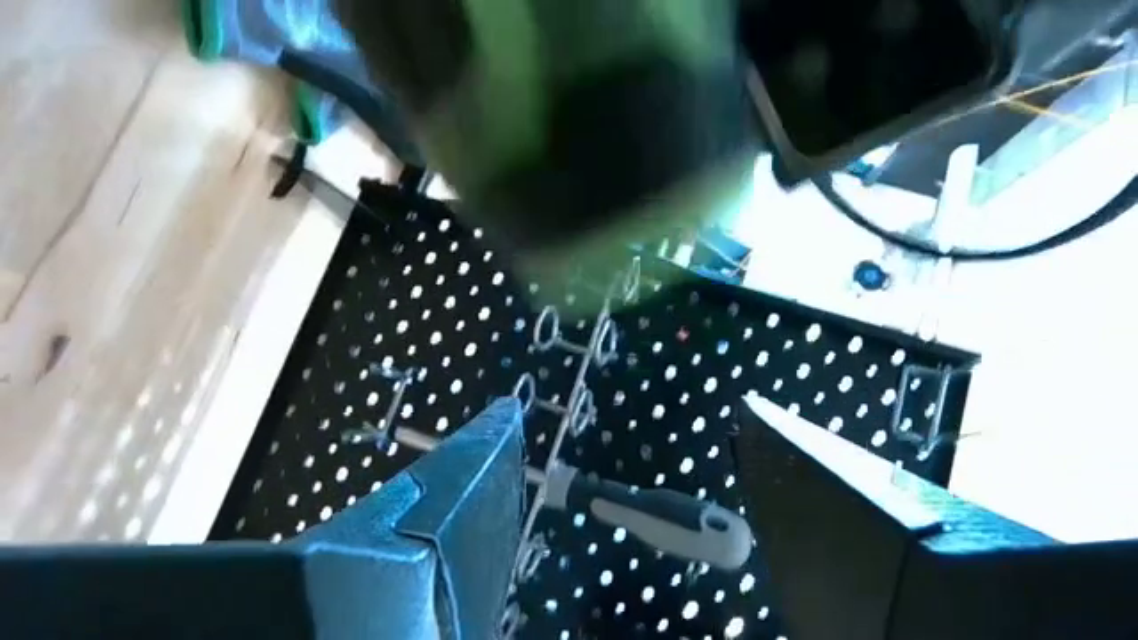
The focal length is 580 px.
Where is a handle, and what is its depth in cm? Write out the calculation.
Position in the image: (678, 523)
Edge pixels: (650, 544), (668, 490)
Span in the image = √((668 − 650)² + (544 − 490)²) = 57 px
Real span ≈ 2.7 cm
Depth = focal length × real span / span in the image = 580 × 2.7 / 57 = 27.5 cm
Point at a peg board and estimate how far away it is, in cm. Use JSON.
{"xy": [420, 304], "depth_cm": 37.9}
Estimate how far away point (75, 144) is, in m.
0.231
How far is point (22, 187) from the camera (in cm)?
21.8
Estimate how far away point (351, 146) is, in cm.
39.6
